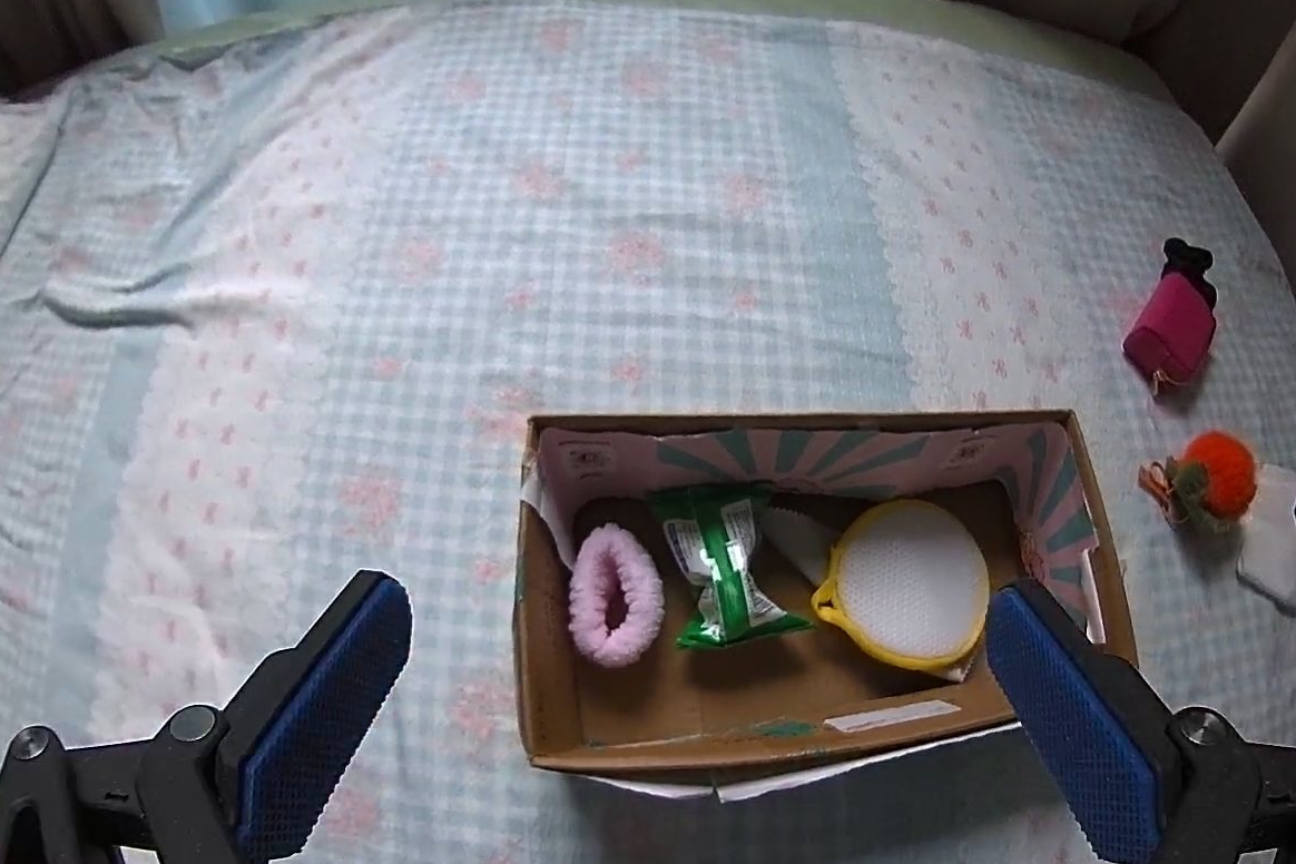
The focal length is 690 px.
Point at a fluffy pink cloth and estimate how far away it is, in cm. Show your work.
Location: (617, 590)
Opposite edges: (569, 595), (663, 595)
Apparent size = 663 - 569 = 94 px
Physical size: about 4.9 cm
Distance = focal length * physical size / apparent size = 690 * 4.9 / 94 = 36.0 cm
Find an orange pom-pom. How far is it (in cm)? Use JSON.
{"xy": [1229, 464], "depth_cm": 40.2}
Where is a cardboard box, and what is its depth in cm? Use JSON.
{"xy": [690, 722], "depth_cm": 36.0}
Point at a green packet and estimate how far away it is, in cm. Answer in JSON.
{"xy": [709, 526], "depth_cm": 38.1}
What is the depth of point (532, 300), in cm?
48.8
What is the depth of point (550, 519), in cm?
34.1
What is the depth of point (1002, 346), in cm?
50.2
